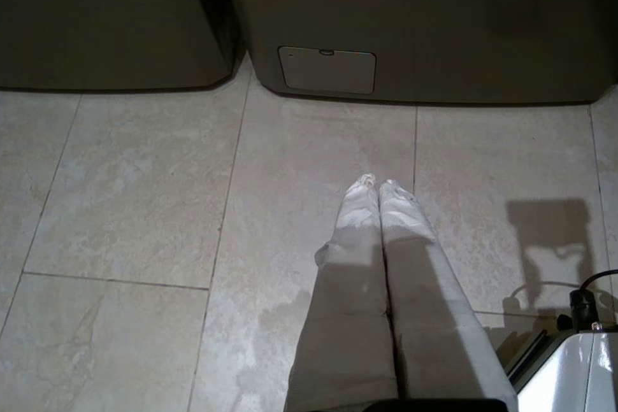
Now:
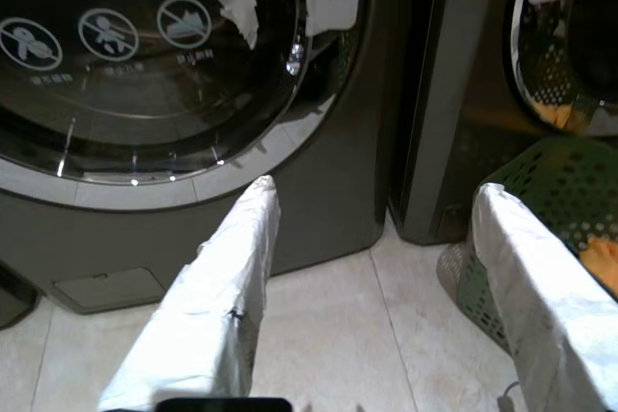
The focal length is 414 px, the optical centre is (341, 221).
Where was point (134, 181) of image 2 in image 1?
out of view
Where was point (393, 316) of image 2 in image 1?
[603, 181]
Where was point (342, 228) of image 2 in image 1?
[591, 67]
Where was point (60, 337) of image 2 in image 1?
[256, 111]
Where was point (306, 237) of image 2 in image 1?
[548, 67]
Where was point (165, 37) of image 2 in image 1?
out of view
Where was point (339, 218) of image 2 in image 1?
[601, 51]
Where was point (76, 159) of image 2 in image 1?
out of view
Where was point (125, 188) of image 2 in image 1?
out of view
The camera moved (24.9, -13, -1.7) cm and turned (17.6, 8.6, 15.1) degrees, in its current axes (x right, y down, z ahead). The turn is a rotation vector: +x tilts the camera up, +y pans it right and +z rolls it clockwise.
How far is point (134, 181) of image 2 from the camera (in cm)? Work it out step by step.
Match in image 1: out of view, so can't triangulate
Depth ≈ 53.6 cm
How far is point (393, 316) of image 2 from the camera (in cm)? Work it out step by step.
Match in image 1: (603, 181)
Lens distortion: small
With the camera's turn undone = (603, 181) rotated by (-17.6, -8.6, -15.1) degrees = (521, 252)
Disparity in x = 521 - 393 = 128 px
Pixels from centre = 521 - 341 = 180 px
Depth = (focal length · move right - pixels from centre · move ahead) / disparity = (414 · 24.9 - 180 · (-1.7)) / 128 = (10308.6 - (-306)) / 128 = 10614.6 / 128 = 82.9 cm
